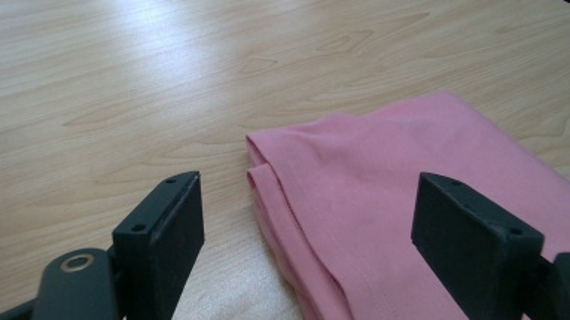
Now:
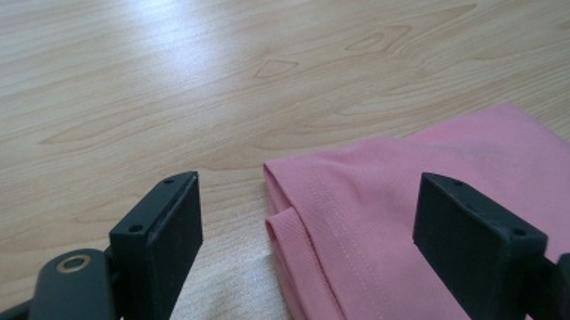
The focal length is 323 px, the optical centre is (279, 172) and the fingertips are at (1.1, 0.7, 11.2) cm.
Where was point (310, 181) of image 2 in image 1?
[282, 146]
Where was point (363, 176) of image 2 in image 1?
[324, 142]
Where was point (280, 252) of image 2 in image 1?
[260, 200]
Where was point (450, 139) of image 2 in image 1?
[396, 116]
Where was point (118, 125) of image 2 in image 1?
[127, 111]
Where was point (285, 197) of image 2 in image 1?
[263, 159]
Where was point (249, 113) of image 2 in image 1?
[235, 101]
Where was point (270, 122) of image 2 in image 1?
[252, 107]
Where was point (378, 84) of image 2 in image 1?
[343, 77]
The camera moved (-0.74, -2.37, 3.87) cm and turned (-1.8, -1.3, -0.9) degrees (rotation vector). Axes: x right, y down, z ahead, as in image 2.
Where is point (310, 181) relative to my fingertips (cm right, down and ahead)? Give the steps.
In image 1: (282, 146)
Lens distortion: small
Without the rotation = (282, 146) rotated by (1.8, 1.3, 0.9) degrees = (290, 136)
Disparity in y = 136 - 181 = -45 px
Pixels from centre = 136 - 172 = -36 px
Depth = (focal length * move down - pixels from centre * move ahead) / disparity = (323 * (-2.37) - (-36) * 3.87) / (-45) = (-765.51 - (-139.32)) / (-45) = -626.19 / (-45) = 13.9 cm
Right of the camera = (x - centre x) * depth / focal length = (310 - 279) * 13.9 / 323 = 1.3 cm
Down from the camera = (y - centre y) * depth / focal length = (181 - 172) * 13.9 / 323 = 0.4 cm
Offset = (right, down, depth) - fingertips = (1.3, 0.4, 13.9) - (1.1, 0.7, 11.2) = (0.2, -0.3, 2.7) cm
If I closed now, would that point be between the fingertips? no
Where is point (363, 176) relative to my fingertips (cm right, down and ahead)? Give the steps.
In image 1: (324, 142)
Lens distortion: small
Without the rotation = (324, 142) rotated by (1.8, 1.3, 0.9) degrees = (332, 132)
Disparity in y = 132 - 176 = -44 px
Pixels from centre = 132 - 172 = -40 px
Depth = (focal length * move down - pixels from centre * move ahead) / disparity = (323 * (-2.37) - (-40) * 3.87) / (-44) = (-765.51 - (-154.8)) / (-44) = -610.71 / (-44) = 13.9 cm
Right of the camera = (x - centre x) * depth / focal length = (363 - 279) * 13.9 / 323 = 3.6 cm
Down from the camera = (y - centre y) * depth / focal length = (176 - 172) * 13.9 / 323 = 0.2 cm
Offset = (right, down, depth) - fingertips = (3.6, 0.2, 13.9) - (1.1, 0.7, 11.2) = (2.5, -0.5, 2.7) cm
If I closed now, would that point be between the fingertips? no
